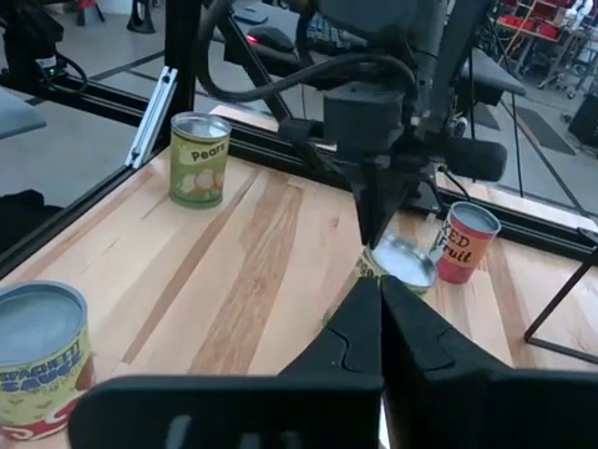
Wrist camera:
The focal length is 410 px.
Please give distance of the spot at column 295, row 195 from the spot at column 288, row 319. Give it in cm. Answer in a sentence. The estimated distance from the spot at column 288, row 319 to the spot at column 295, row 195 is 23.7 centimetres.
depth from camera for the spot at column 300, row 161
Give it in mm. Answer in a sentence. Looking through the camera, the spot at column 300, row 161 is about 647 millimetres away.
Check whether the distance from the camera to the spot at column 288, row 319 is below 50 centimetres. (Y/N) Y.
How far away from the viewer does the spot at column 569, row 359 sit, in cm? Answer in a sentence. Along the camera's viewing axis, the spot at column 569, row 359 is 43.7 centimetres out.
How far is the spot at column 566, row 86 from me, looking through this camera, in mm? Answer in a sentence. In camera coordinates, the spot at column 566, row 86 has a depth of 4301 millimetres.
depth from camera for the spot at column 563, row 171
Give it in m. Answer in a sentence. Seen from the camera, the spot at column 563, row 171 lies at a depth of 3.345 metres.
